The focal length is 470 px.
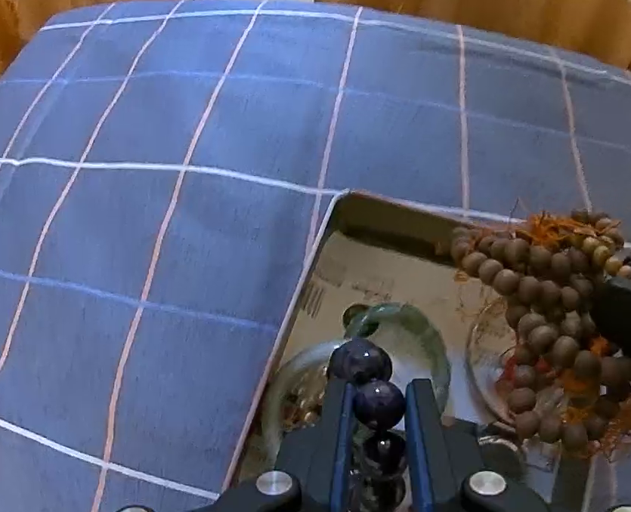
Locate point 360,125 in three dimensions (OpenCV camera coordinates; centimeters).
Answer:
(2.9, -8.9, 30.7)

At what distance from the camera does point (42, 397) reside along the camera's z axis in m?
0.22

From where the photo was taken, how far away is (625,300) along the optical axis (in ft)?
0.32

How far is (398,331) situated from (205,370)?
102mm

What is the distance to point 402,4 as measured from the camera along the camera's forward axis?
2.297 ft

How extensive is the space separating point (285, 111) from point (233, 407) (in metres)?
0.20

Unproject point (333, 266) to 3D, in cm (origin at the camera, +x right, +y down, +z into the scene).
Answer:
(1.0, 0.6, 25.3)

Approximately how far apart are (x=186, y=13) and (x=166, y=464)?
379 mm

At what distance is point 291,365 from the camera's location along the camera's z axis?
0.20m

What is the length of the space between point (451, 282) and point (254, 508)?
0.20 meters

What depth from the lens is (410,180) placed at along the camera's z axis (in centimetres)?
28.5

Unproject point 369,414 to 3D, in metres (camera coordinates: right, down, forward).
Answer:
(0.013, 0.041, 0.113)

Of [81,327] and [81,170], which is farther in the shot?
[81,170]

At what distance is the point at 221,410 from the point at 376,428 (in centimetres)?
12.8

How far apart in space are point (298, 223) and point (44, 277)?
0.544 ft

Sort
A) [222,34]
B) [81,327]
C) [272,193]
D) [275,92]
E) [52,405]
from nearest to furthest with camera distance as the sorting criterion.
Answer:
[52,405] < [81,327] < [272,193] < [275,92] < [222,34]

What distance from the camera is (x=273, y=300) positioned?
0.812 feet

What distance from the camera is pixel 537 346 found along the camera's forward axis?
10.9 centimetres

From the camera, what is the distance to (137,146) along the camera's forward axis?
304mm

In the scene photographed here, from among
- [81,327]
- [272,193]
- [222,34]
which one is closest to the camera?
[81,327]

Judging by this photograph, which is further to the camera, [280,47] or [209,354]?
[280,47]

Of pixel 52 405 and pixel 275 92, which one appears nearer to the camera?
pixel 52 405

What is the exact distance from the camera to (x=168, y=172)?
29.1cm
